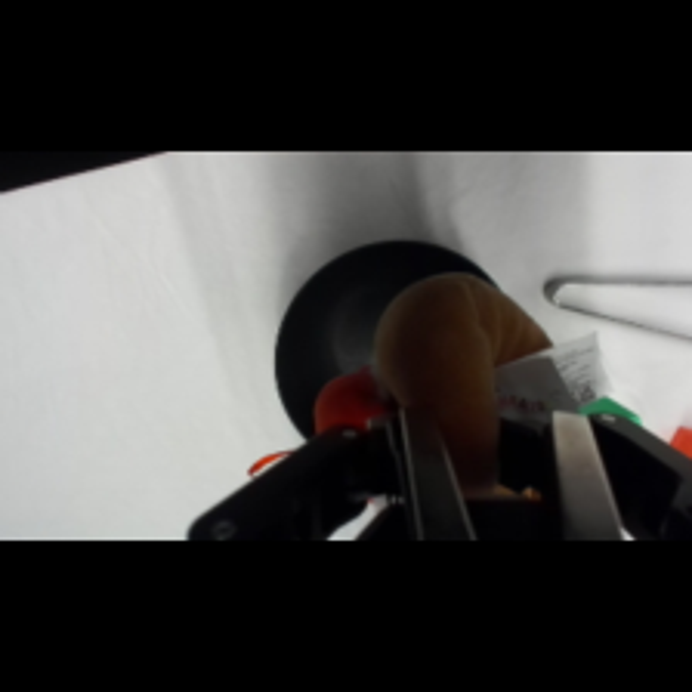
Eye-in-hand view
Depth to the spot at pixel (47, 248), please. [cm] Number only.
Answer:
30.9
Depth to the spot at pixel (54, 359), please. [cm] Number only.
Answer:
33.4
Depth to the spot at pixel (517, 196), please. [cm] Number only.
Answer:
29.5
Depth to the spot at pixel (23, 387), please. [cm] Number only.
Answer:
34.1
